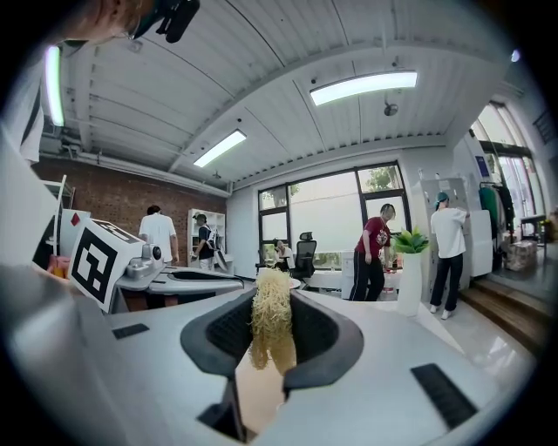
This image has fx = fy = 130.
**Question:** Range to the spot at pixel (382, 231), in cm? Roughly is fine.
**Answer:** 146 cm.

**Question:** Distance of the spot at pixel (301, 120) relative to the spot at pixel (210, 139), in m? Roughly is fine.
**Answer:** 1.55 m.

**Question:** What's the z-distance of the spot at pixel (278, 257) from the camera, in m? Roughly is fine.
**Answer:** 2.59 m.

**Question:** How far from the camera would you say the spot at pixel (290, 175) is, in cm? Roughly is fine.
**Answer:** 293 cm.

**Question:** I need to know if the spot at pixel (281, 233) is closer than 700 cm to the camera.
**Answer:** Yes.

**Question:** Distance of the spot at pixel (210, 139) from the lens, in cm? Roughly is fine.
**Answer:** 192 cm.

